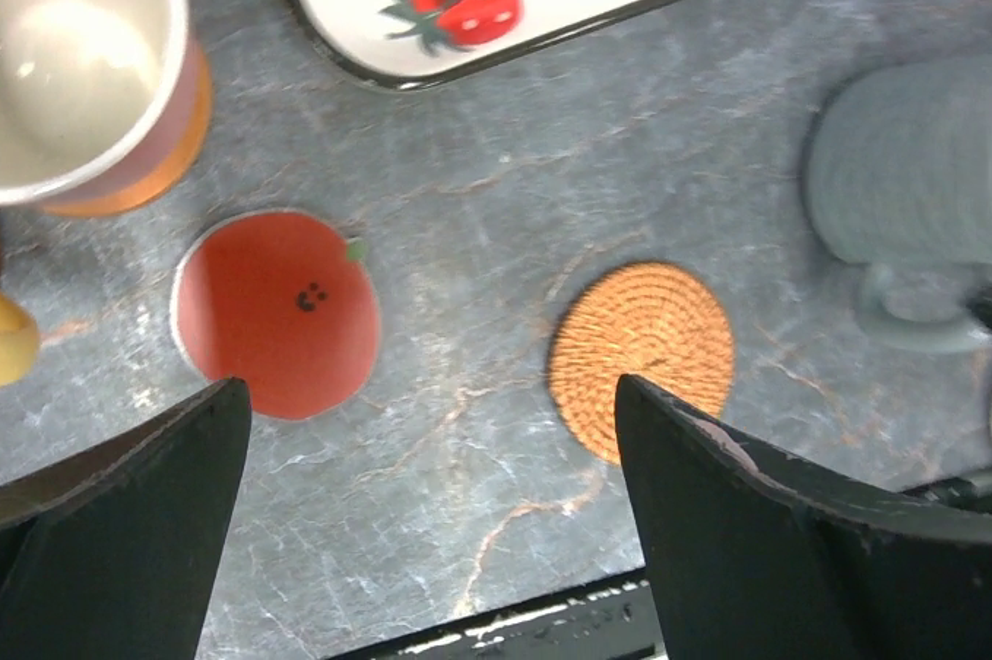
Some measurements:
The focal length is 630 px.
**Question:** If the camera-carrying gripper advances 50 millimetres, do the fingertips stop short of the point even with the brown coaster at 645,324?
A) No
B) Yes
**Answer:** B)

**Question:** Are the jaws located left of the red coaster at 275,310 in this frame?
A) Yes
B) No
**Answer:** B)

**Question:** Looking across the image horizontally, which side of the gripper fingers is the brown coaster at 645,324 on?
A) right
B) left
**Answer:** A)

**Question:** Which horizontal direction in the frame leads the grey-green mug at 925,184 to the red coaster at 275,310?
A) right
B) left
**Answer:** B)

